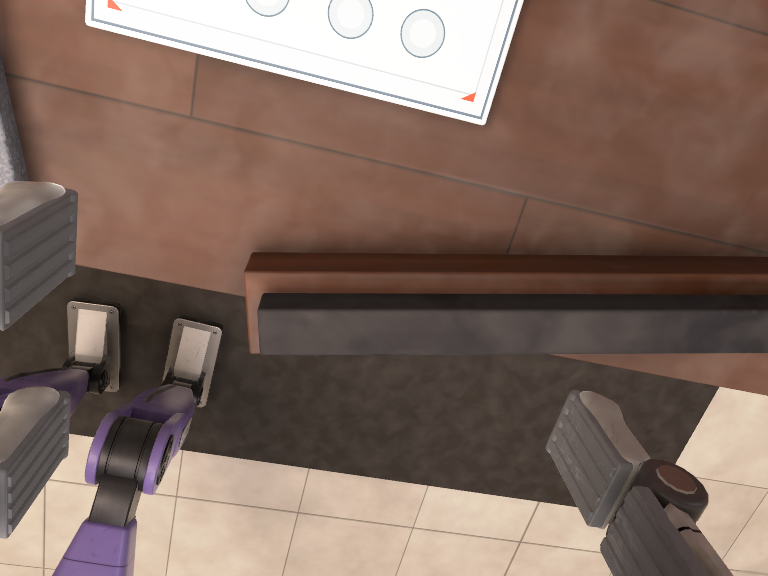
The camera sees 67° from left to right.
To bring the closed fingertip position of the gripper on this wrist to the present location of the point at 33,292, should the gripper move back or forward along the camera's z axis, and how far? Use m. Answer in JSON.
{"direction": "back", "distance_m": 0.037}

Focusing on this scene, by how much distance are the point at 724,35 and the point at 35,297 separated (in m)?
0.36

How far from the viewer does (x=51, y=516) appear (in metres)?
1.40

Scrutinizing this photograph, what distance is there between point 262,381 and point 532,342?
3.338 ft

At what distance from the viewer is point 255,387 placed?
50.36 inches

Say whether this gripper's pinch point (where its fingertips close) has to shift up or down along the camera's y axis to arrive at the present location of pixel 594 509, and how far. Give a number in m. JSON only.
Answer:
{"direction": "down", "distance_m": 0.029}

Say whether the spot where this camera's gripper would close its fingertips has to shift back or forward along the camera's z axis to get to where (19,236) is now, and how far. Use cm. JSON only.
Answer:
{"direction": "back", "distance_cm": 4.7}

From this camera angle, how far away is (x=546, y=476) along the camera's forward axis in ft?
4.74

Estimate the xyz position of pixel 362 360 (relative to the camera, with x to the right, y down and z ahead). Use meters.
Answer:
(-0.047, 0.159, 1.268)

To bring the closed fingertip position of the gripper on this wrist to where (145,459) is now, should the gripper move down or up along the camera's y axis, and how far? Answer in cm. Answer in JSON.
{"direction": "down", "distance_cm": 19.7}

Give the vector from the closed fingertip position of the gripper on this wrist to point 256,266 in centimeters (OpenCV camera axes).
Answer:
(-6.1, -3.6, 18.6)

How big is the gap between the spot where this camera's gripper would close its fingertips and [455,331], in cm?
18.6

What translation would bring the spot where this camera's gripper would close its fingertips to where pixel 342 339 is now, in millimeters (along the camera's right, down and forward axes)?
(-10, 6, 175)

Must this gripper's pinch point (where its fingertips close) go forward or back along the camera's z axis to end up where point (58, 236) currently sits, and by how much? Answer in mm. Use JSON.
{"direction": "back", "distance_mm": 31}

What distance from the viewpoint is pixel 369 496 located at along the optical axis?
1443mm

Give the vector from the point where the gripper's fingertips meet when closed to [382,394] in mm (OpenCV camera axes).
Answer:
(10, 218, 1157)

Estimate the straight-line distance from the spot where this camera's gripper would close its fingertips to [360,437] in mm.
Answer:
1249

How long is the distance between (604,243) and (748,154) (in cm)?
9.9

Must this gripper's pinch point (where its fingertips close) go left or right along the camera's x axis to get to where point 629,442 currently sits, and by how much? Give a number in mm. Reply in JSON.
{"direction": "right", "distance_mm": 73}

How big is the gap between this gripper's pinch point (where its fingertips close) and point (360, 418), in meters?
1.21
